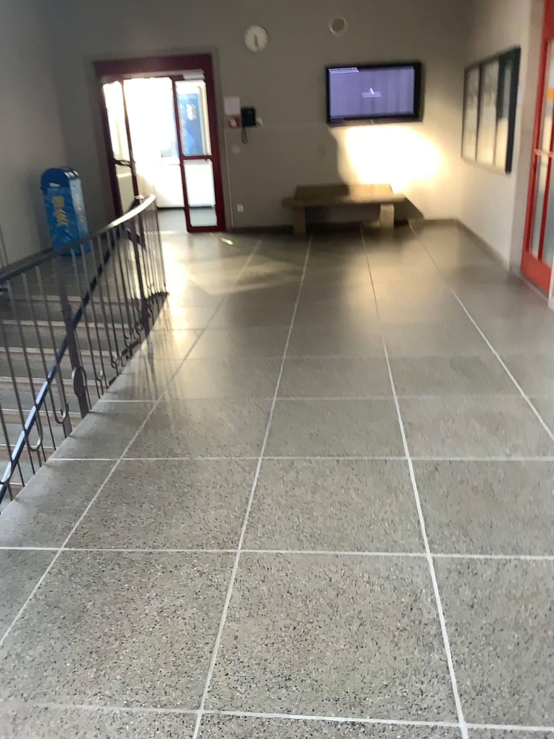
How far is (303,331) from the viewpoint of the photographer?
4.61 m

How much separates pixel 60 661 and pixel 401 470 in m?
1.56

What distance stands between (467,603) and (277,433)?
138 cm

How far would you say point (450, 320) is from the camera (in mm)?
4668

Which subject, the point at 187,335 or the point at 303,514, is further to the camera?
the point at 187,335

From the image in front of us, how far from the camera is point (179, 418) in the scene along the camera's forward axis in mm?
3367

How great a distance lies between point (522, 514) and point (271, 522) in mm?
982

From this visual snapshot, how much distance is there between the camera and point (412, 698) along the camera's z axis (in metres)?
1.66

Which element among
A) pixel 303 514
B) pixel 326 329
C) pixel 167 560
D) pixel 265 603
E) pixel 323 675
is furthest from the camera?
pixel 326 329

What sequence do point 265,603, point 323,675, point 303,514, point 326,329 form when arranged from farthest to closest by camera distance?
1. point 326,329
2. point 303,514
3. point 265,603
4. point 323,675

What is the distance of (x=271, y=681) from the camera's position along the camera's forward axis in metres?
1.74

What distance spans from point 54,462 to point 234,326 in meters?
2.13

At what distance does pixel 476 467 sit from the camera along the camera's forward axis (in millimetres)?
2721

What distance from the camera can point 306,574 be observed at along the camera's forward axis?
2.15 metres

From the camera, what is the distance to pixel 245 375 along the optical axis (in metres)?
3.88

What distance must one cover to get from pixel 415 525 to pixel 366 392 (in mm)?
1257

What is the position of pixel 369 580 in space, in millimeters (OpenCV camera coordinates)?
(312, 727, 2107)

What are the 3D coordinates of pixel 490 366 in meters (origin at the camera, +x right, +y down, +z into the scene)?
(1.30, 0.00, 3.78)

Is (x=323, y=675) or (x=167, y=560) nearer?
(x=323, y=675)

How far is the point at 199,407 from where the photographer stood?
3490 millimetres

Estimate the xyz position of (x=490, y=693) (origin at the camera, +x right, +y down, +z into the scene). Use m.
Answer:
(0.57, 0.88, 1.67)

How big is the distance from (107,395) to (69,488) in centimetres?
97
